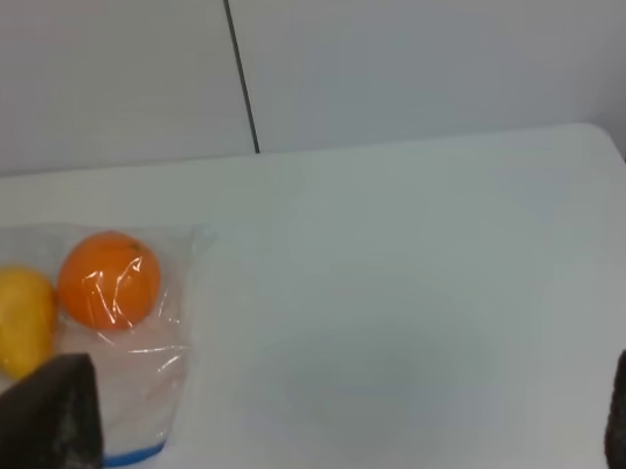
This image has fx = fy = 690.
1. What distance is there between the point at x=500, y=270 and the point at x=350, y=213? [m]
0.148 m
2. camera to the point at x=350, y=213 distance pls
[m]
0.634 m
3. Report the depth value at the point at x=500, y=270. [m]
0.557 m
4. The point at x=346, y=21 and the point at x=360, y=352: which is further from the camera?
the point at x=346, y=21
5. Report the depth value at the point at x=177, y=302. [m]
0.566 m
6. Let me know the depth of the point at x=451, y=367. [m]
0.493 m
7. How far from the camera would you say the point at x=134, y=252 is? [m]
0.540 m
